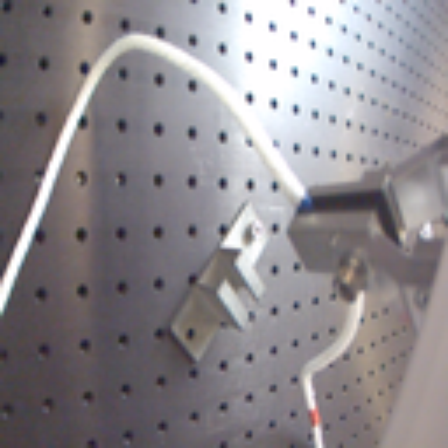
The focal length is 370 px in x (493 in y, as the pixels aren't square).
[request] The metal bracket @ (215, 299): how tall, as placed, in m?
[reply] 0.029 m
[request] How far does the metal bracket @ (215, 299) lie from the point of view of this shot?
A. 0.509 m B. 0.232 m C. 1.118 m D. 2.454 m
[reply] B. 0.232 m
